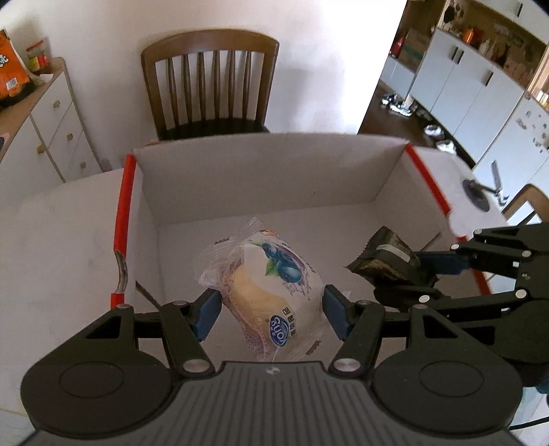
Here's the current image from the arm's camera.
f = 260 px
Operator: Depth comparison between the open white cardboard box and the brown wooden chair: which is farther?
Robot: brown wooden chair
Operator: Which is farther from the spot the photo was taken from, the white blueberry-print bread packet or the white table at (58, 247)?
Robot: white table
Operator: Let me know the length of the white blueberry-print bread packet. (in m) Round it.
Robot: 0.08
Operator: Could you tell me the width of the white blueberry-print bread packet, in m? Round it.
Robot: 0.05
